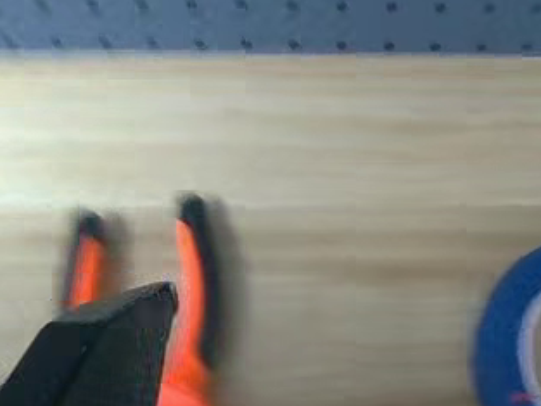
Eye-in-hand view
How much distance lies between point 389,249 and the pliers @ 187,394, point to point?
Roughly 10.6 centimetres in a straight line.
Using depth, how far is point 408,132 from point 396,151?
Straight line: 1.5 centimetres.
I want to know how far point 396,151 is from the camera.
Estimated at 32.1 centimetres.
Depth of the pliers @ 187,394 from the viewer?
Approximately 23.1 centimetres.
